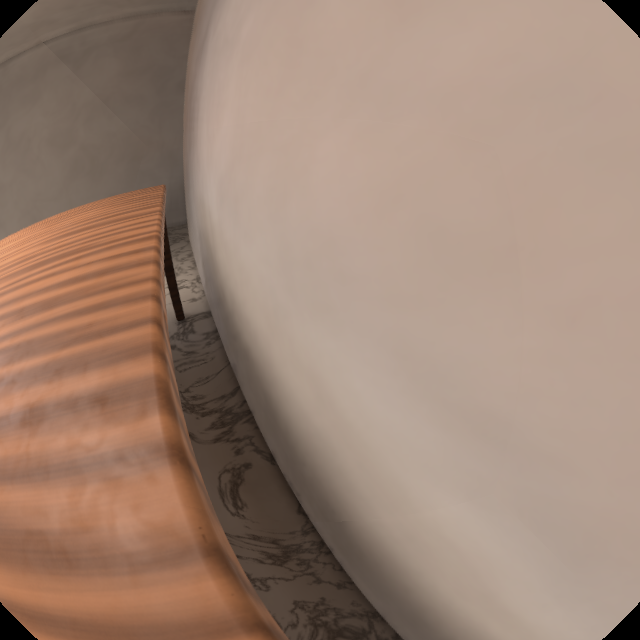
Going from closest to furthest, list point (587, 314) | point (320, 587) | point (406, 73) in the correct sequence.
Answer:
1. point (587, 314)
2. point (406, 73)
3. point (320, 587)

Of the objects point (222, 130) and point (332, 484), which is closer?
point (332, 484)

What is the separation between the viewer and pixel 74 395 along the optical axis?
0.433 ft

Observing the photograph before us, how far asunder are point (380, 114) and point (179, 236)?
8.803ft

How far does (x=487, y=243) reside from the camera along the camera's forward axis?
0.087 meters

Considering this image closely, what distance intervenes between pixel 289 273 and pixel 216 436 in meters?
0.796

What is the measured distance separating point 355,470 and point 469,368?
0.205 m

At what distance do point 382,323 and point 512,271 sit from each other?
0.091 m

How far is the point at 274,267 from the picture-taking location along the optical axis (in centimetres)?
30.4

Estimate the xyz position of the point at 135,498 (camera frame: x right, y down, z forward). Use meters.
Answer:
(-0.105, 0.102, 0.094)

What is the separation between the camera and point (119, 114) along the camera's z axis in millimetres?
1391

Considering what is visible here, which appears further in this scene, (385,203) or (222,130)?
(222,130)

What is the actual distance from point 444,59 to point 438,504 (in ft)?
0.888

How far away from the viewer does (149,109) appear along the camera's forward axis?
154.6 centimetres

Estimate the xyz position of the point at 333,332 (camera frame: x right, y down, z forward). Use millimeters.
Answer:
(12, 11, 219)

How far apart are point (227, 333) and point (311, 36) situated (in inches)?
35.00

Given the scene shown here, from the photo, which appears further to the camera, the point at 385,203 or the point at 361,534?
the point at 361,534

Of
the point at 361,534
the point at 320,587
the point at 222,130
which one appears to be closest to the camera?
the point at 361,534

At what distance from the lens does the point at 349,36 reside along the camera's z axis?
95 millimetres

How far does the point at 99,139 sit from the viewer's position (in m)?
1.423

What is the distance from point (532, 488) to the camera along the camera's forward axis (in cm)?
7.8

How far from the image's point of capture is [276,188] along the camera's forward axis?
24.6 centimetres

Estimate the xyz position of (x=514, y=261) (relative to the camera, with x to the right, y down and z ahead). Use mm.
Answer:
(76, -23, 79)
